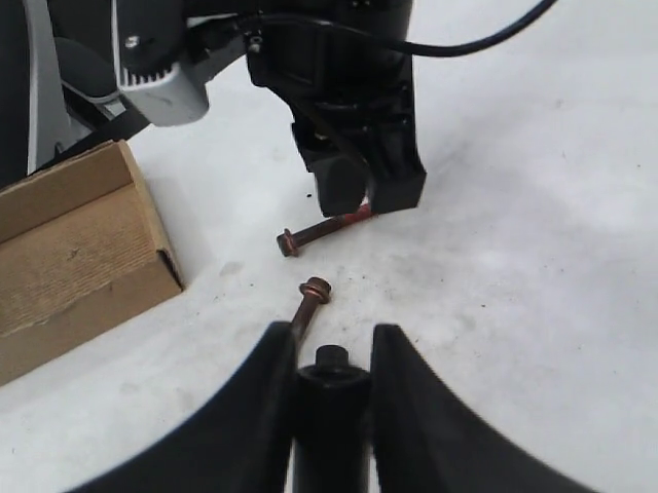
| farther from camera (the surface at column 494, row 361 vs the surface at column 590, row 236) | surface at column 590, row 236 |
| sensor-to-surface at column 28, row 83 distance (inches) | 26.2 |
| d_depth(the surface at column 467, row 155, the surface at column 629, row 442) (inches) | 6.1 |
| the surface at column 189, row 243 observed depth (inches) | 14.7 |
| camera range to the surface at column 297, row 266 (inches) | 13.2 |
